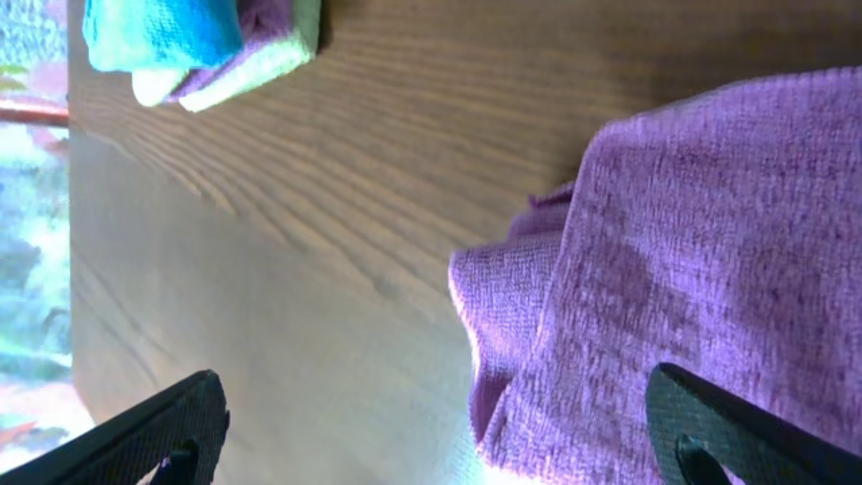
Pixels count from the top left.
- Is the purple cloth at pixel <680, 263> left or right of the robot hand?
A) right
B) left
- A) right
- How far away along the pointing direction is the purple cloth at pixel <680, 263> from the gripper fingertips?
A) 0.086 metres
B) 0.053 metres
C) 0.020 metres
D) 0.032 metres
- D) 0.032 metres
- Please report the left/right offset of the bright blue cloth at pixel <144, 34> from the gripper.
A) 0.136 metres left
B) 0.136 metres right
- A) 0.136 metres left
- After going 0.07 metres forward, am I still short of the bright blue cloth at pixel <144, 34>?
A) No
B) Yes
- B) Yes
